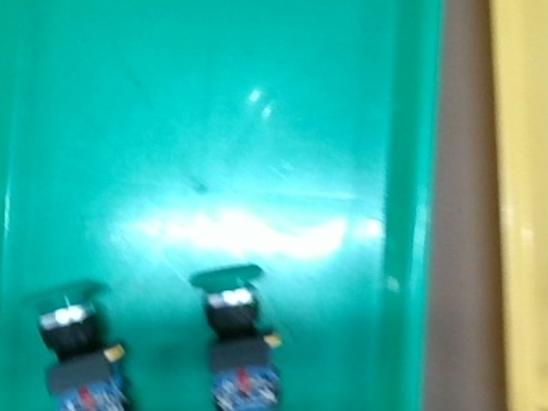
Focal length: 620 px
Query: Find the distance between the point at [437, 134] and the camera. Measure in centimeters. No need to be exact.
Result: Roughly 36 centimeters from the viewpoint.
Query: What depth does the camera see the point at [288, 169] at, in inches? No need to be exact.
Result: Estimated at 14 inches.
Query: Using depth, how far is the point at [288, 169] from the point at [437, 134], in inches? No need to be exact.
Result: Looks like 4 inches.
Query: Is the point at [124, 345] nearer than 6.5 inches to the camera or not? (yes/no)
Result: No
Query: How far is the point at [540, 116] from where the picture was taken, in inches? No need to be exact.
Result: 14 inches or so.
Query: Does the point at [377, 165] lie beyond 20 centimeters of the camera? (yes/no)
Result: Yes
